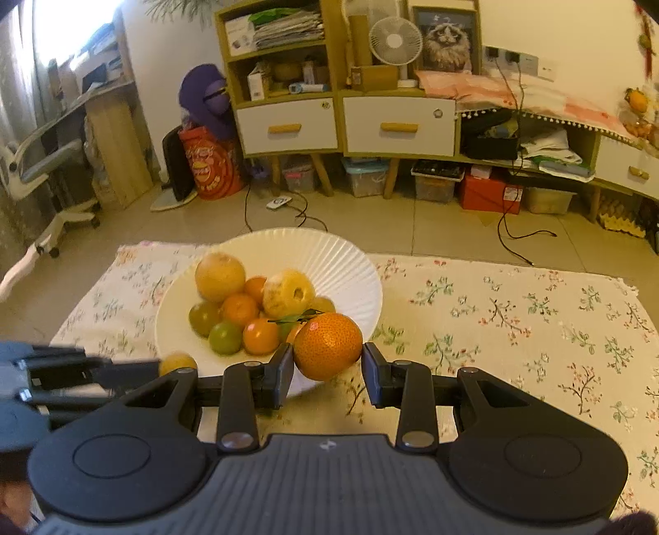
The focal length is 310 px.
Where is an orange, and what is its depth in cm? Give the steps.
Location: (328, 345)
Edge pixels: (309, 378), (344, 315)
Size in pixels = √((344 − 309)² + (378 − 315)²) = 72 px
Actual size ≈ 3.3 cm
Distance from the camera = focal length × actual size / size in pixels = 310 × 3.3 / 72 = 14.2 cm
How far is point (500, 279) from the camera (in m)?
0.300
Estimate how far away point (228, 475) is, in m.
0.045
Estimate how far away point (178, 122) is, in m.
1.349
